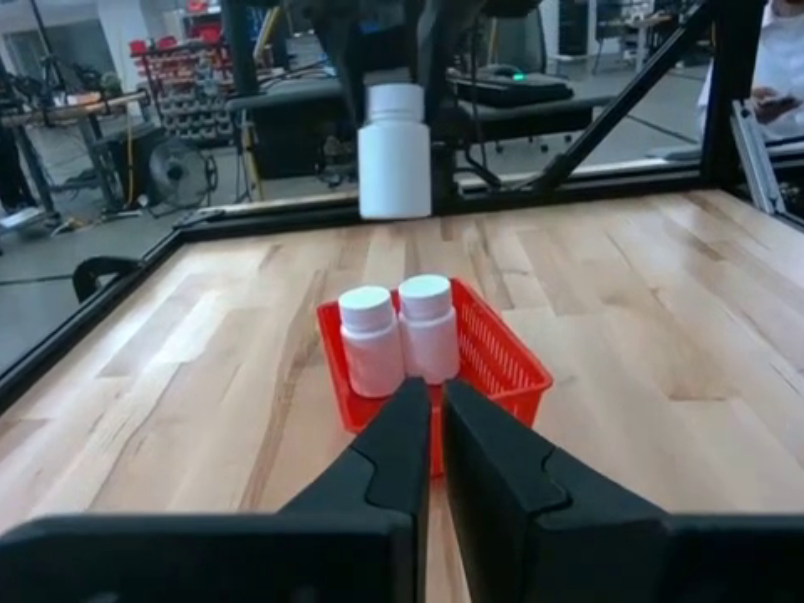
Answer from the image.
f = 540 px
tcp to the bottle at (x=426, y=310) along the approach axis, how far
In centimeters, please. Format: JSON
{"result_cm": 25.4}
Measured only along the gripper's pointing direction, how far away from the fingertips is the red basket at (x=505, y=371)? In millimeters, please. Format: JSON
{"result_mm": 211}
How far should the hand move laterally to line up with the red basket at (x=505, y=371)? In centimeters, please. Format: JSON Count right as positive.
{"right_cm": 6.5}
